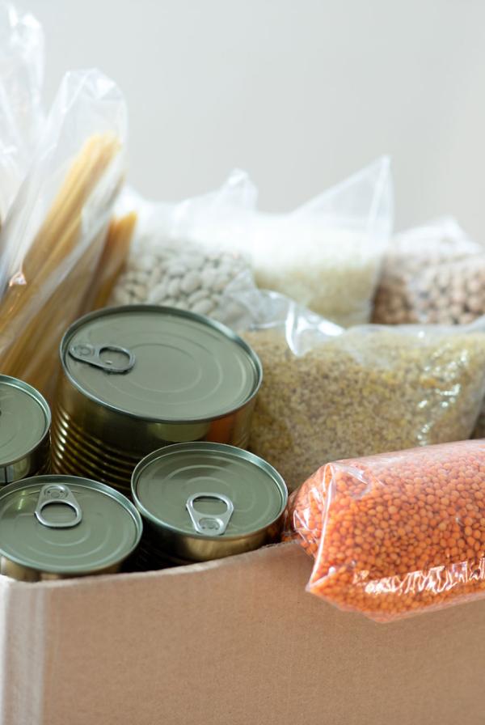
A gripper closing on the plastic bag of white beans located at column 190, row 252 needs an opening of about one hundred seven millimetres.
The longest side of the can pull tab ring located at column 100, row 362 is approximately thirty-four millimetres.
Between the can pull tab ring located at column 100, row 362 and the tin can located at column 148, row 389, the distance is twenty-nine millimetres.
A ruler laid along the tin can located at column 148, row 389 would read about one hundred seven millimetres.
